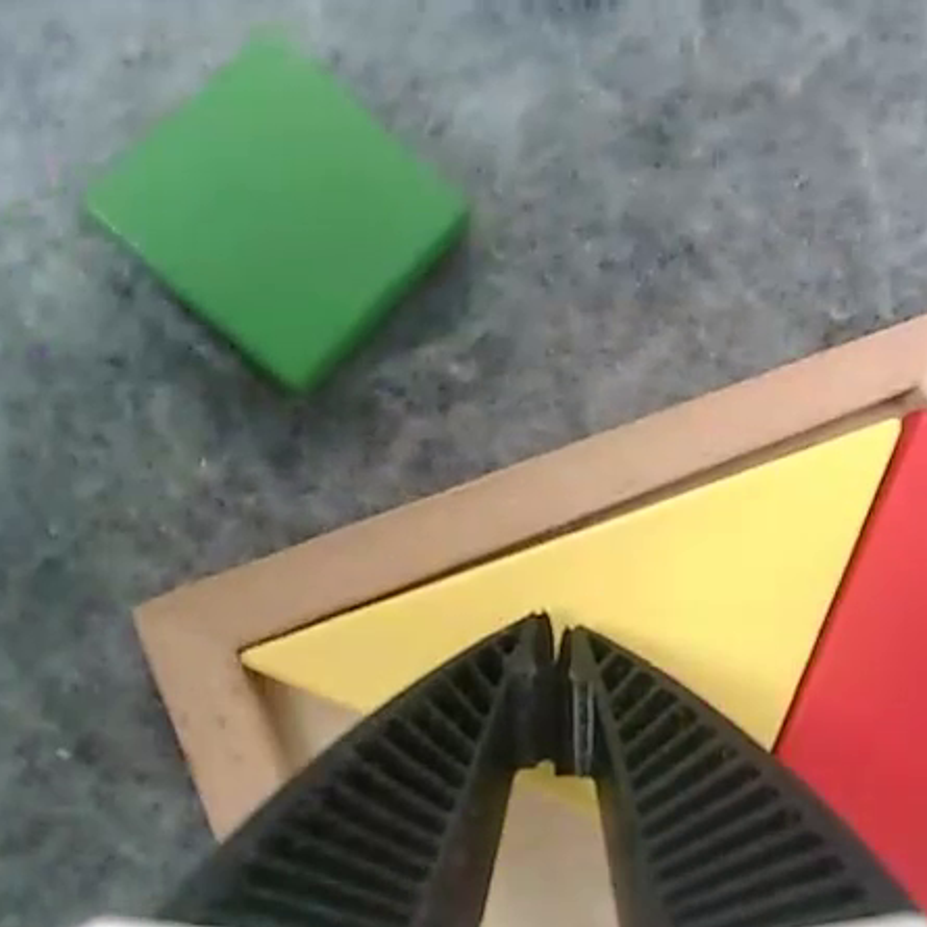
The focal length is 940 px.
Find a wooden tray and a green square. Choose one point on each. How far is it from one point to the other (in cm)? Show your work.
Wooden tray: pixel (567, 490), depth ~ 14.6 cm
Green square: pixel (276, 207), depth ~ 13.4 cm
Gap in the image plane ~ 5.7 cm
Depth gap = 14.6 - 13.4 = 1.2 cm
Straight-line distance = sqrt(gap in the image plane**2 + depth gap**2) = sqrt(5.7**2 + 1.2**2) = 5.8 cm
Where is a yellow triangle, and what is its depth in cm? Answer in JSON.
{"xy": [661, 573], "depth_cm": 14.7}
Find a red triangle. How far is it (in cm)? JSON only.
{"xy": [923, 688], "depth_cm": 15.4}
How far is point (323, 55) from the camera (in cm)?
14.8
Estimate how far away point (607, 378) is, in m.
0.152
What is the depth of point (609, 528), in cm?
14.6
